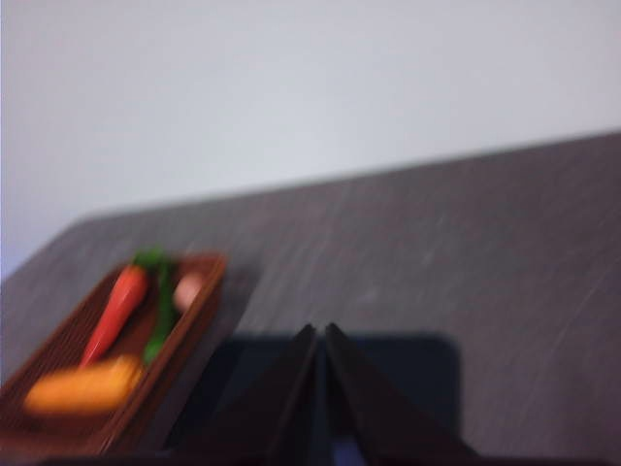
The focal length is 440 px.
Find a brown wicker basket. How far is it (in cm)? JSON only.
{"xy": [29, 442], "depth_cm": 39.8}
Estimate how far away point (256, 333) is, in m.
0.519
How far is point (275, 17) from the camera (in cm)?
69.3
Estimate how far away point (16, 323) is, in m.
0.713
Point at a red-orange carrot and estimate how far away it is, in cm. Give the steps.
Pixel: (128, 291)
Edge pixels: (94, 360), (140, 268)
Size in the image = √((140 − 94)² + (360 − 268)²) = 103 px
Physical size ≈ 12.7 cm
Depth = focal length × physical size ÷ size in the image = 440 × 12.7 ÷ 103 = 54.3 cm
